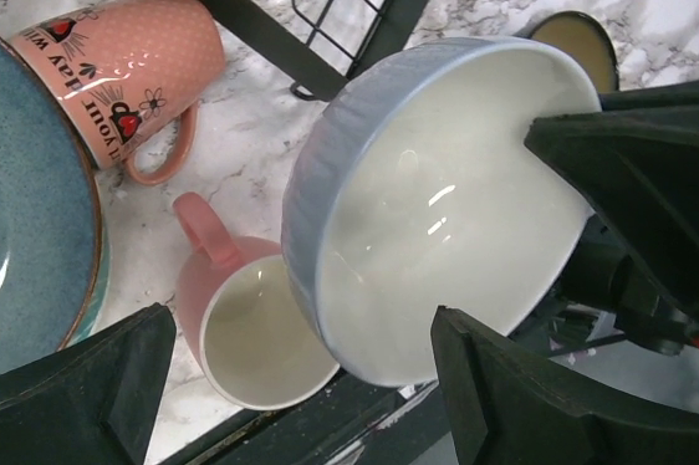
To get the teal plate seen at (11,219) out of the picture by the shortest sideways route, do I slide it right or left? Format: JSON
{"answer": "left"}
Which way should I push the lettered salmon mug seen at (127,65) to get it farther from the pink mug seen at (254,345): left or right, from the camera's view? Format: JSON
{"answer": "left"}
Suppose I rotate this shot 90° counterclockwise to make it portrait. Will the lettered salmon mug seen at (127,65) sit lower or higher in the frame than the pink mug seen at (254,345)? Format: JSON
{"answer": "lower"}
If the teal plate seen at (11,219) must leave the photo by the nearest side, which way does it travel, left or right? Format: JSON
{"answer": "left"}
